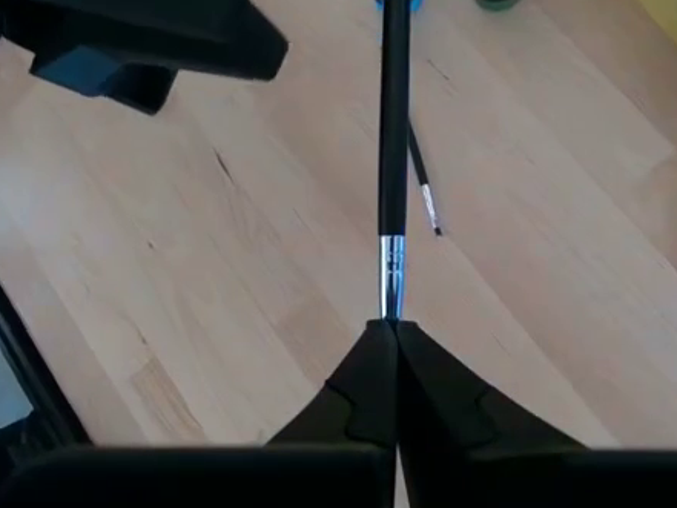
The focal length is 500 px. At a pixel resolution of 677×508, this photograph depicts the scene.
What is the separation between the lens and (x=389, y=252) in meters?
0.107

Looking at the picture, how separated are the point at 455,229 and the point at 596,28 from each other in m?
0.155

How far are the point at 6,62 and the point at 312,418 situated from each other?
1.721 feet

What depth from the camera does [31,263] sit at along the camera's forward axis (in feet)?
1.430

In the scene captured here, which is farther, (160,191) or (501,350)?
(160,191)

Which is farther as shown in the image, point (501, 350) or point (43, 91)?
point (43, 91)

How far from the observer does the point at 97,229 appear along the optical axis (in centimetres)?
41.7

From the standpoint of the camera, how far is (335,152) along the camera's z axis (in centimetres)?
36.1

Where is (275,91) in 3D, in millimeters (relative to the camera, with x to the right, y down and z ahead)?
(-47, -122, 377)

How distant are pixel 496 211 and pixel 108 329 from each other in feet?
1.038

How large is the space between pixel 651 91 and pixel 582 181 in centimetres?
6.8

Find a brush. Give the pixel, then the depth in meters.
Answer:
(395,125), 0.107 meters

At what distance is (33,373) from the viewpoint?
429 mm

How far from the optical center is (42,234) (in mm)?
434

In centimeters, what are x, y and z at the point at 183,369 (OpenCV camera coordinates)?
(-12.0, 8.9, 38.8)

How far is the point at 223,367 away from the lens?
37.9 centimetres

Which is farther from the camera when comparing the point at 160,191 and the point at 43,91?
the point at 43,91

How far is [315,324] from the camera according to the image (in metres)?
0.359
